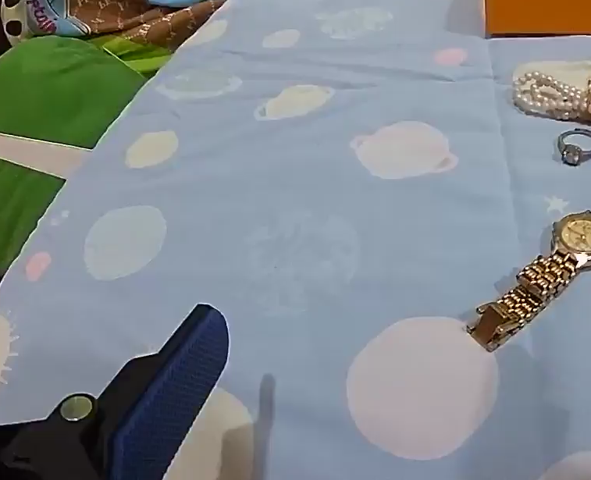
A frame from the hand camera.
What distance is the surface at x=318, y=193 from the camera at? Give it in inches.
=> The camera is 8 inches from the surface at x=318, y=193.
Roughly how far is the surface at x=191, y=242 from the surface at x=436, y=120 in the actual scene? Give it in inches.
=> Around 5 inches.
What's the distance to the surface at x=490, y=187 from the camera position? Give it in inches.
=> Around 7 inches.
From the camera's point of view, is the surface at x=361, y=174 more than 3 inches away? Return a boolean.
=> True
